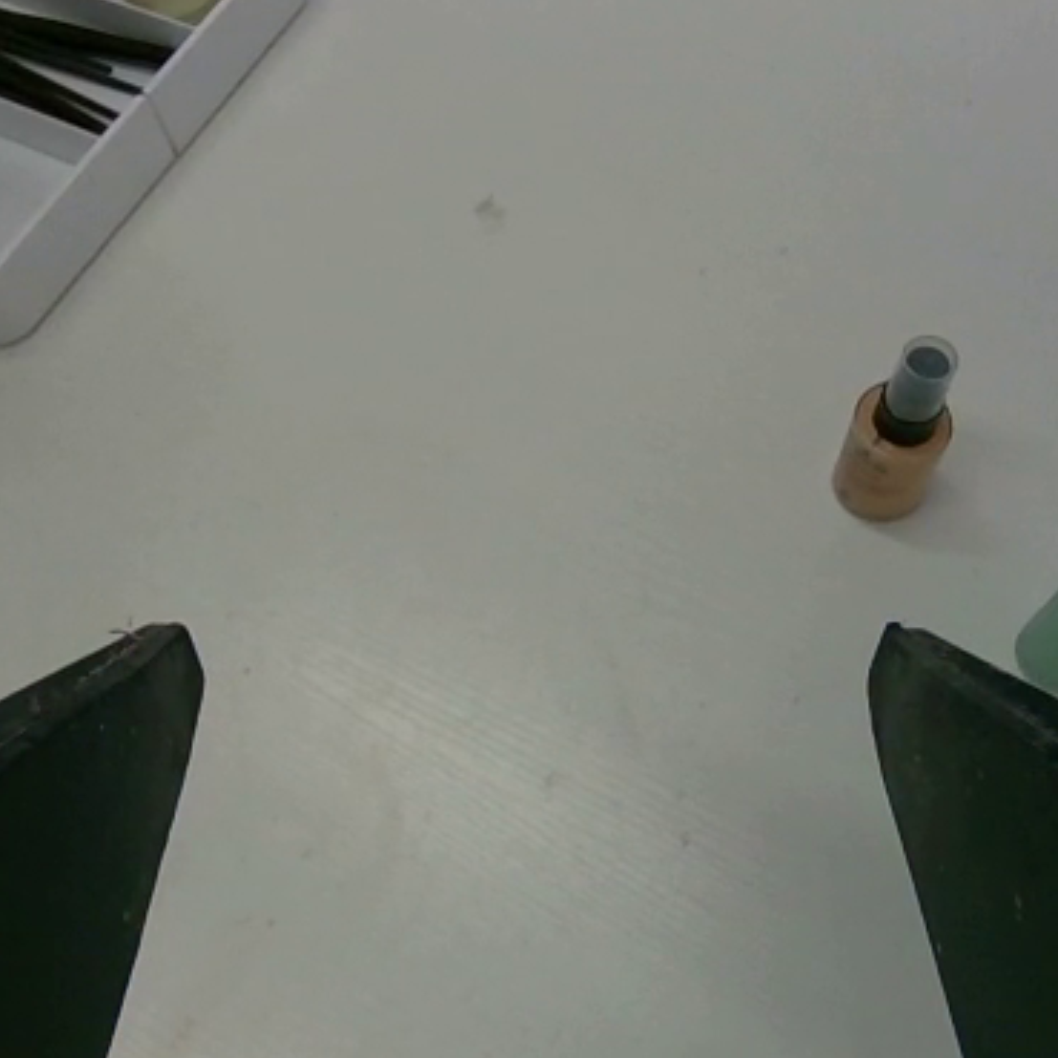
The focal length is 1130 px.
Would the centre of the photo get closer to the small tan bottle at [896, 440] if the small tan bottle at [896, 440] were nudged slightly rightward?
(A) no
(B) yes
Answer:
(A) no
Assuming x increases rightward, does the small tan bottle at [896, 440] have a smaller x-coordinate than the image's centre pixel?
(A) yes
(B) no
Answer:
(B) no
